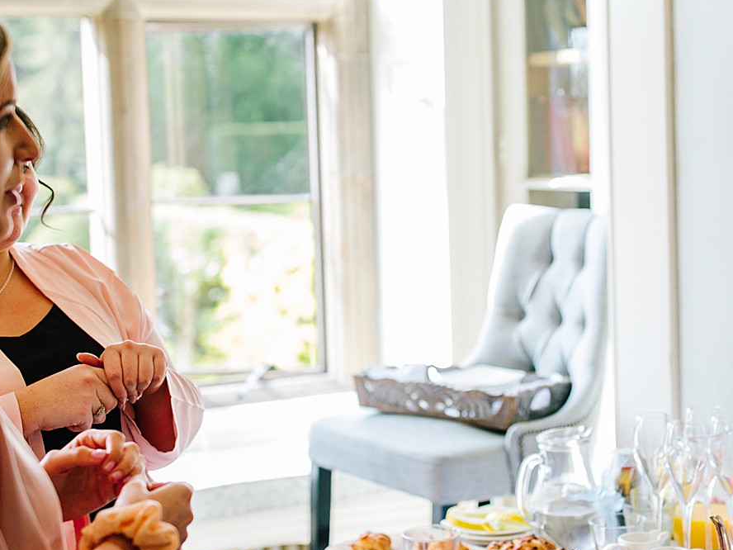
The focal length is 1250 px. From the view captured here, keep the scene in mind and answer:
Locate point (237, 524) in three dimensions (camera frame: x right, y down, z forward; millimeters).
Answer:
(-416, 812, 4166)

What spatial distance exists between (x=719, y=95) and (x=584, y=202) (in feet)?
3.15

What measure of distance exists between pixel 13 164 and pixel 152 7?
133 inches

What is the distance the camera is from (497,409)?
340cm

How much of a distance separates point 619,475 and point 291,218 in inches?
103

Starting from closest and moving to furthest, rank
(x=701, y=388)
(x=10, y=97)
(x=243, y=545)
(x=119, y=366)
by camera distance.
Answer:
(x=10, y=97) < (x=119, y=366) < (x=701, y=388) < (x=243, y=545)

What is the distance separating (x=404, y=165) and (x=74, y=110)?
45.5 inches

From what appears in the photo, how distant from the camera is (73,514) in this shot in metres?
1.37

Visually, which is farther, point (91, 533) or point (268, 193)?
point (268, 193)

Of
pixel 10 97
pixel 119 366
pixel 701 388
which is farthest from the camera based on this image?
pixel 701 388

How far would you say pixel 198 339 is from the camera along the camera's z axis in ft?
15.2

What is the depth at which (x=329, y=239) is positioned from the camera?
4704 millimetres

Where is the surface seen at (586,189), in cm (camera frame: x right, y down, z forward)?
(70, -27, 392)

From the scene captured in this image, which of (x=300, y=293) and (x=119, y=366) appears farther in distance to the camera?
(x=300, y=293)

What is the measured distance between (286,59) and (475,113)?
798mm

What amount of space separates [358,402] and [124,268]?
1019 millimetres

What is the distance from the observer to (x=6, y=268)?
6.27 feet

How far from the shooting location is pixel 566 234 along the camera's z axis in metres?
3.66

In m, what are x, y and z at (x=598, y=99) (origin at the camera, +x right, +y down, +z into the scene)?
(0.68, -0.51, 3.61)

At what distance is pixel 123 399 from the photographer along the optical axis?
1.66 m

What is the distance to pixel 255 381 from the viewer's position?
15.3 ft

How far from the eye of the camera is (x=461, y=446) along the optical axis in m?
3.30

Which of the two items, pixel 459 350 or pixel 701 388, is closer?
pixel 701 388
